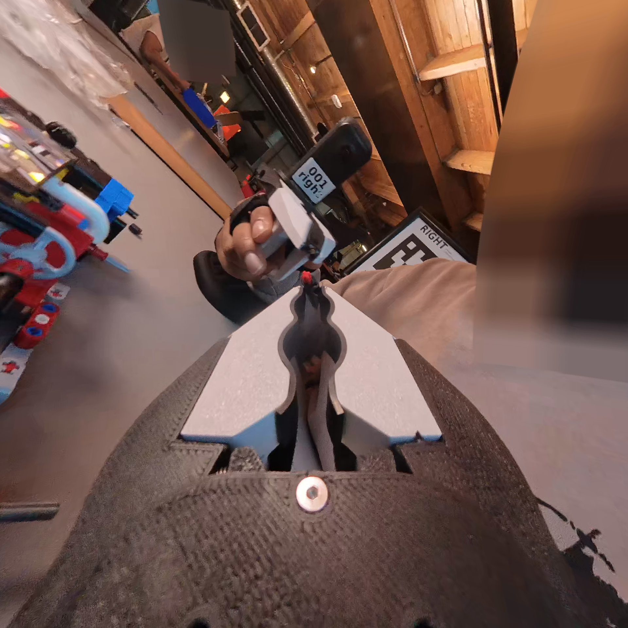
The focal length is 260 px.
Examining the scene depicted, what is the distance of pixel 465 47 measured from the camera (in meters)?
2.874

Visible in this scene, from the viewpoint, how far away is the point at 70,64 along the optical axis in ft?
0.994

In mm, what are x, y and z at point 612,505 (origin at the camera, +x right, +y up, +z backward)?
(195, -125, -172)

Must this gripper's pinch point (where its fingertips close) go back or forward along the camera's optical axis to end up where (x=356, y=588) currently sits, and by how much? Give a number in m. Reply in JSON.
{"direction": "back", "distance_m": 0.113}

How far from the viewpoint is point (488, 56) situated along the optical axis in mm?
2291

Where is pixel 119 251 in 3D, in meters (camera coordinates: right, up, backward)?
(-0.165, 0.053, -0.225)

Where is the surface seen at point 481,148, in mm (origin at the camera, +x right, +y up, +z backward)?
(2321, 2289, -3648)

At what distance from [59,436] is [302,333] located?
0.331 m

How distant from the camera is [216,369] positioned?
0.083 m

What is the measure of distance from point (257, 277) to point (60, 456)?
0.195 metres

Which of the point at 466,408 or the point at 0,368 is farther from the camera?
the point at 0,368

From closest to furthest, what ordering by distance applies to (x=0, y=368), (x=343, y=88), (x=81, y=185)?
(x=0, y=368) < (x=81, y=185) < (x=343, y=88)

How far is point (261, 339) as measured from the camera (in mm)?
95

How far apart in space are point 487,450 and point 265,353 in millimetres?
66

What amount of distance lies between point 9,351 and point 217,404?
0.329 ft

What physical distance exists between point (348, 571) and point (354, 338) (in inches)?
2.53

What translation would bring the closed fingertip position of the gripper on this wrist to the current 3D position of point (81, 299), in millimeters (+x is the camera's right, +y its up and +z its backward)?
(-143, -5, -10)

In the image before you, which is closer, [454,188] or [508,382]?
[508,382]

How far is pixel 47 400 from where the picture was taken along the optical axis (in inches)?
4.52

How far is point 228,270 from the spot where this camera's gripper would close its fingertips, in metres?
0.136

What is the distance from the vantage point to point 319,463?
25.9cm

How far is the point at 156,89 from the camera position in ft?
3.339

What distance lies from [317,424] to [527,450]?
7.06 inches

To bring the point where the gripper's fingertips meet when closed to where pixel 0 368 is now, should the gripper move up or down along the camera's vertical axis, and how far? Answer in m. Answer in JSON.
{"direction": "down", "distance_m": 0.034}

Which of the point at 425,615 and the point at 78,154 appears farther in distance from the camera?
the point at 78,154

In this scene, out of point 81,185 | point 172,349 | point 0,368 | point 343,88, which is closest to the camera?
point 0,368

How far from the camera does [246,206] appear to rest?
213 mm
